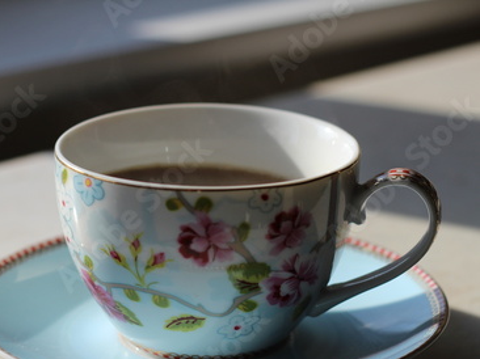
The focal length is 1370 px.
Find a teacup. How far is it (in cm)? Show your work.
Location: (218, 224)
Opposite edges: (63, 219), (436, 229)
Apparent span = sqrt((436 - 63)^2 + (229 - 219)^2) = 373 px
True span ≈ 11.4 cm
Depth = focal length * true span / apparent span = 1370 * 11.4 / 373 = 41.9 cm
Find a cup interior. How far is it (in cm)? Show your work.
Location: (207, 140)
Opposite edges: (58, 140), (357, 146)
Apparent span = sqrt((357 - 58)^2 + (146 - 140)^2) = 299 px
True span ≈ 10.3 cm
Depth = focal length * true span / apparent span = 1370 * 10.3 / 299 = 47.2 cm
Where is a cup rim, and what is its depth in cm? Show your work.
Location: (201, 186)
Opposite edges: (54, 147), (358, 147)
Apparent span = 358 - 54 = 304 px
True span ≈ 9.5 cm
Depth = focal length * true span / apparent span = 1370 * 9.5 / 304 = 42.8 cm
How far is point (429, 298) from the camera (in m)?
0.45
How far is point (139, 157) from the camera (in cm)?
47.3
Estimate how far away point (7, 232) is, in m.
0.56
